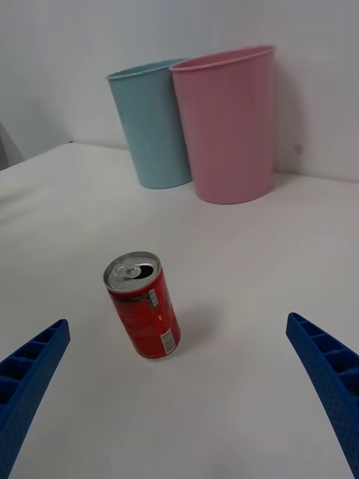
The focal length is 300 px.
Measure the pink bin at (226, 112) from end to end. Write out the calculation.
Actual span: about 26.3 cm
Edge pixels: (221, 53), (250, 199)
Apparent span = sqrt((250 - 221)^2 + (199 - 53)^2) = 149 px
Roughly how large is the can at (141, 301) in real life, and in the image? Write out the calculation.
Actual span: about 10.9 cm
Edge pixels: (126, 254), (160, 357)
Apparent span = sqrt((160 - 126)^2 + (357 - 254)^2) = 108 px
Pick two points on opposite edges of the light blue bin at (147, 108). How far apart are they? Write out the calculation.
Actual span: about 26.4 cm
Edge pixels: (143, 65), (166, 187)
Apparent span = sqrt((166 - 143)^2 + (187 - 65)^2) = 124 px
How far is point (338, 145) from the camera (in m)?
0.49
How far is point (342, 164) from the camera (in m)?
0.51
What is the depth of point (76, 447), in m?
0.24
